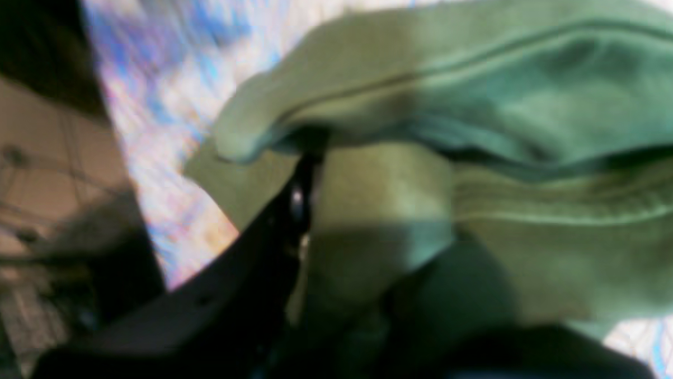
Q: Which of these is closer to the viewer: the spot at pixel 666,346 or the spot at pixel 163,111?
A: The spot at pixel 666,346
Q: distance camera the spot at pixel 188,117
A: 24 centimetres
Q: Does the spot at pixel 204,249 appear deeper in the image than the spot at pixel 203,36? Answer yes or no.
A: No
